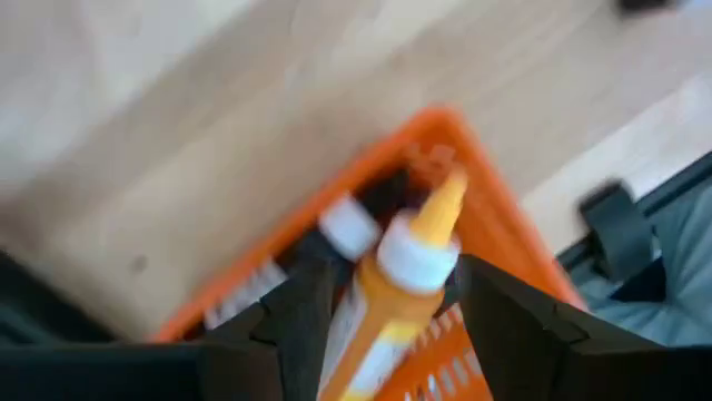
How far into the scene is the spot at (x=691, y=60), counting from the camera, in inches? Roughly 6.6 in.
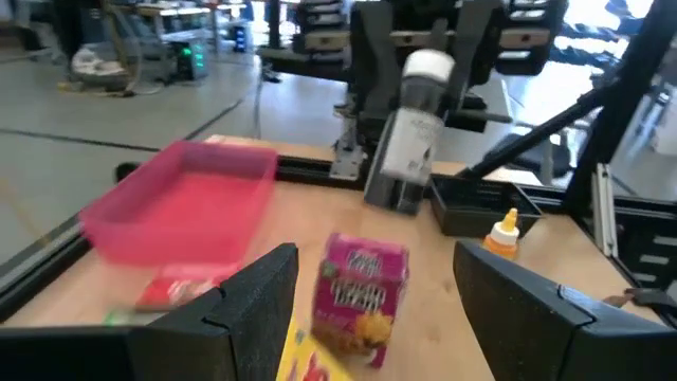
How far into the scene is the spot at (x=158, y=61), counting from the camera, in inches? Roughly 175.1 in.
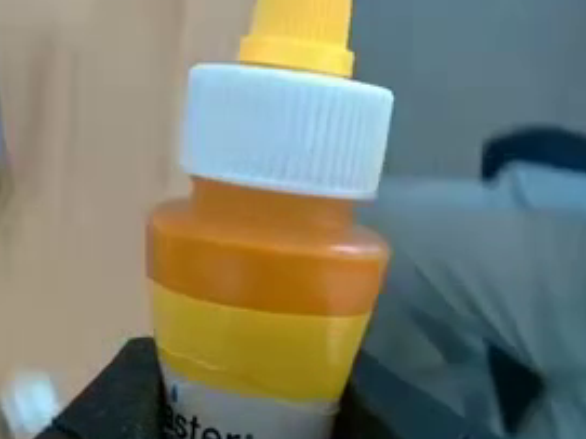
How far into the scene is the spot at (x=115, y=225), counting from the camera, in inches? Roughly 11.9 in.
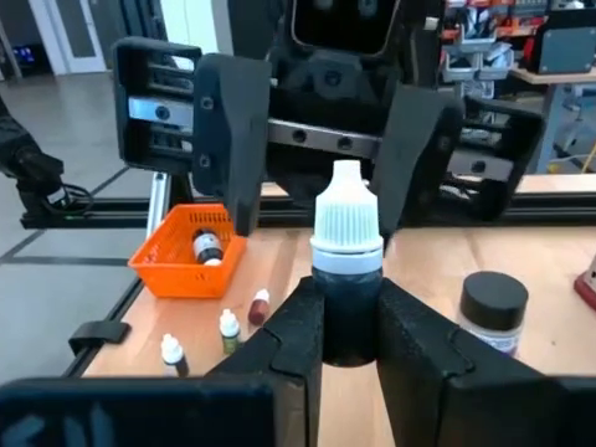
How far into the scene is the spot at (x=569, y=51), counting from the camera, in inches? Roughly 66.8 in.
